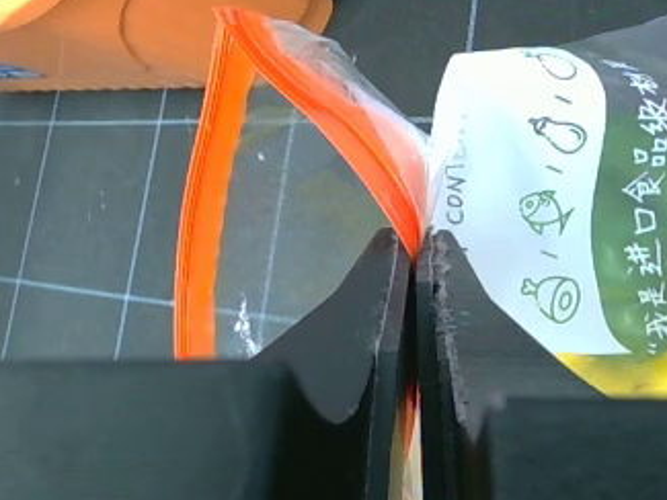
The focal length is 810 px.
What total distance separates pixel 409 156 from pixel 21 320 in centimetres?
46.7

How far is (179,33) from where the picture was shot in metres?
0.38

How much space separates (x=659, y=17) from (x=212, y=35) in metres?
0.21

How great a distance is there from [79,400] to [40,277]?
0.54m

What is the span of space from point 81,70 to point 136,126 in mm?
78

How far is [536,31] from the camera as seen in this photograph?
14.56 inches

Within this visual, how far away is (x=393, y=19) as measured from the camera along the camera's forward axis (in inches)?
16.44

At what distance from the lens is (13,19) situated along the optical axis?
0.32 meters

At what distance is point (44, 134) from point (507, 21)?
341 mm

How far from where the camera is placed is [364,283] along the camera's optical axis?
4.48 inches

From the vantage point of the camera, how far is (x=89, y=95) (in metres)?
0.55

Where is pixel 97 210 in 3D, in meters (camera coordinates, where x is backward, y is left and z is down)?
(-0.527, 0.148, -0.027)

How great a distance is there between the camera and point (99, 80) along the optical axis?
1.543 ft

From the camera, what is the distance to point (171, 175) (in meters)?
0.49

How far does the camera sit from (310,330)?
3.78 inches

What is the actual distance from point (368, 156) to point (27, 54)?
0.32 m

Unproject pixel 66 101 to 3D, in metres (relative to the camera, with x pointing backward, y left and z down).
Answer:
(-0.561, 0.180, -0.102)

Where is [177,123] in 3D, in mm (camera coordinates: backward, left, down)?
(-498, 94, -78)
